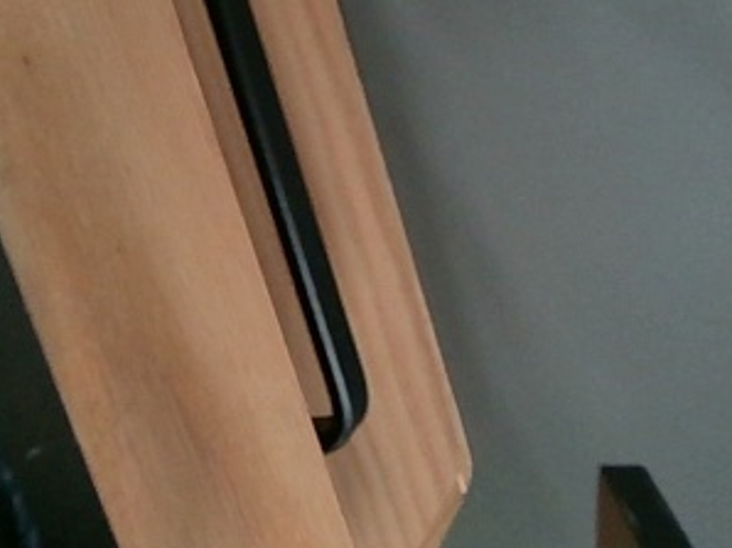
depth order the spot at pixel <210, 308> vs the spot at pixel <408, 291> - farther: spot at pixel <408, 291>
